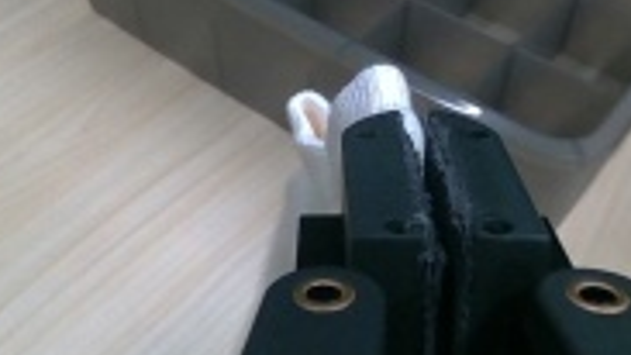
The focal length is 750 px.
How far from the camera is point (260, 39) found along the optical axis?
0.32m

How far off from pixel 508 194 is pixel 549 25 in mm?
303

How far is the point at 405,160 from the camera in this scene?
0.312 feet

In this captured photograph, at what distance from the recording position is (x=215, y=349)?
28.7cm

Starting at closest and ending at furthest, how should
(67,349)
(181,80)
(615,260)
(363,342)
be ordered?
(363,342)
(67,349)
(615,260)
(181,80)

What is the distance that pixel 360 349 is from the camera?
0.07 metres

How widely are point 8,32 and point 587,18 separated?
310mm

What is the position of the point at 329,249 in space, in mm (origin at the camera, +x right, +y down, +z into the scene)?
(2, 9, 91)

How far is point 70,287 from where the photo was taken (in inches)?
11.94

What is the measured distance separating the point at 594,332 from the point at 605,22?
0.34m

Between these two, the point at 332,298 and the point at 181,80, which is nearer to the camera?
the point at 332,298

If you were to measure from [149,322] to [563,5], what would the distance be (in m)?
0.25

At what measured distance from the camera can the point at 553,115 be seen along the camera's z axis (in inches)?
13.15

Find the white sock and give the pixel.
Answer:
(356, 101)

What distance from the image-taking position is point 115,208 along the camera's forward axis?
0.33 meters

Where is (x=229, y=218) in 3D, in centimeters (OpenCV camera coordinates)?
(-3.7, 1.7, 32.7)

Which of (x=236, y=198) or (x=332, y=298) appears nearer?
(x=332, y=298)

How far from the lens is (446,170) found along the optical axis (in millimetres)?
94
